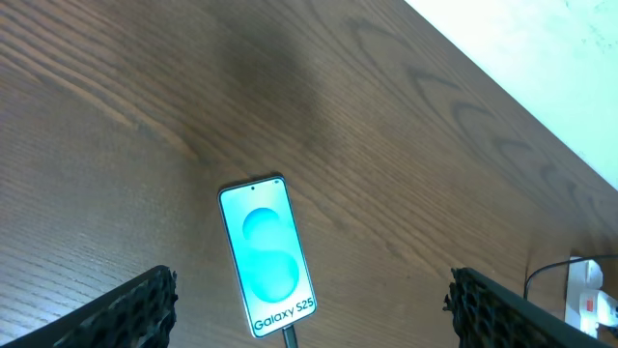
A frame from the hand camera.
Operator: Quick one: is the phone @ (254, 202) under 20 cm wide?
Robot: Yes
Operator: How long is the phone @ (254, 202) in reality?
Robot: around 14.5 cm
Operator: How far back from the lens is the phone @ (254, 202)?
Robot: The depth is 31.0 cm.
